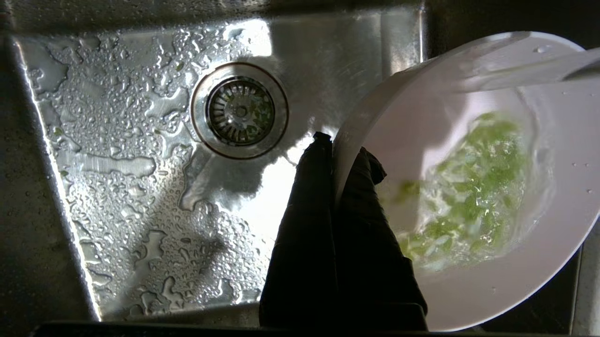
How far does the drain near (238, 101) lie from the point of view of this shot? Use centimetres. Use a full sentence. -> The distance from the camera to the drain near (238, 101) is 38.5 cm.
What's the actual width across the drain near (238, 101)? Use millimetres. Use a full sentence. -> Width-wise, the drain near (238, 101) comes in at 119 mm.
